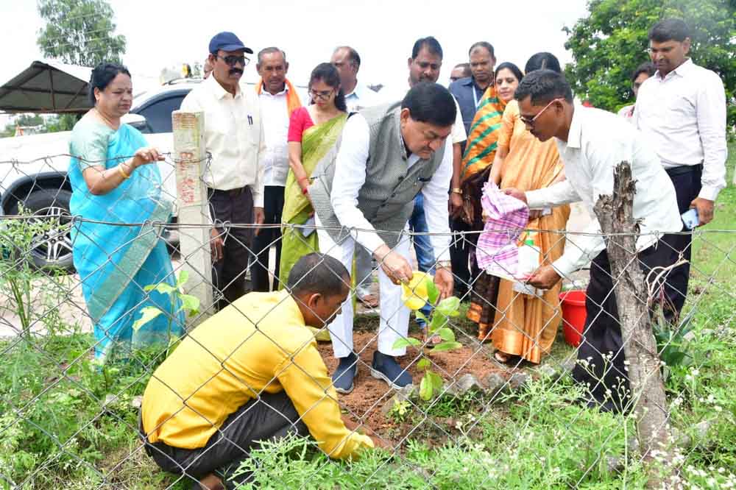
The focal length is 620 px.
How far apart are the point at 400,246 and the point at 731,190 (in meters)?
8.59

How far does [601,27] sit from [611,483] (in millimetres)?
24712

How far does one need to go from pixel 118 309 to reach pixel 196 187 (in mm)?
802

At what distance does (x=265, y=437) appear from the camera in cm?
233

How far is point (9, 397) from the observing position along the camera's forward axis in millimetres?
2357

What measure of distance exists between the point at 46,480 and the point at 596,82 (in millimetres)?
22884

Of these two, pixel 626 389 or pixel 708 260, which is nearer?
pixel 626 389

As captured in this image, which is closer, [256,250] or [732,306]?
[732,306]

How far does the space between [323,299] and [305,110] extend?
197 cm

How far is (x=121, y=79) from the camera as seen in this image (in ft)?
10.6

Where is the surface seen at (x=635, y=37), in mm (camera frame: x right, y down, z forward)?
(8670, -6714, 19984)

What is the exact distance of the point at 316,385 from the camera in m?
2.20

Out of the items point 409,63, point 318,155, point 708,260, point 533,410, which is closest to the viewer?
point 533,410

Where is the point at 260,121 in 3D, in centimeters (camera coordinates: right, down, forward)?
(-71, -82, 407)

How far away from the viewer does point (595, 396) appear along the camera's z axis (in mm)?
3076

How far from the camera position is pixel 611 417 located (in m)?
2.16

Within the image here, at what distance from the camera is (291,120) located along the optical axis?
13.1 ft

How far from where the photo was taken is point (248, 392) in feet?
7.44

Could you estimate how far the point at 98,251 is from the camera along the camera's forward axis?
3.25 meters

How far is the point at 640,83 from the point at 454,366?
121 inches

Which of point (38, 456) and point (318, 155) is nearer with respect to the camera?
point (38, 456)

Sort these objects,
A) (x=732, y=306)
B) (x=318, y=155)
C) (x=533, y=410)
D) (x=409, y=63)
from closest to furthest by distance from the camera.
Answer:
(x=533, y=410)
(x=732, y=306)
(x=318, y=155)
(x=409, y=63)

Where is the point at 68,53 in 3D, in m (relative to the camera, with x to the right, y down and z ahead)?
(-19.48, -12.48, 40.16)
